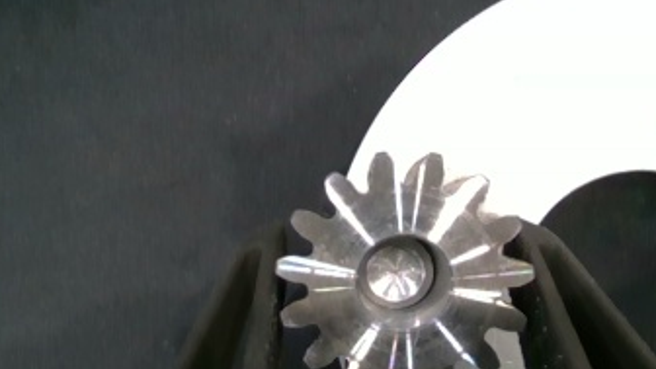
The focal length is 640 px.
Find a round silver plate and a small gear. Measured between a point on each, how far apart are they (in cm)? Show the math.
Round silver plate: pixel (553, 102), depth ≈ 13.4 cm
Small gear: pixel (407, 272), depth ≈ 10.4 cm
Offset across the image ≈ 5.0 cm
Depth offset = 13.4 - 10.4 = 3.0 cm
Total distance = √(offset across the image² + depth offset²) = √(5.0² + 3.0²) = 5.8 cm
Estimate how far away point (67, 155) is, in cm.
15.4
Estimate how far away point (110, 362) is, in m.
0.163
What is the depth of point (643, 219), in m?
0.143
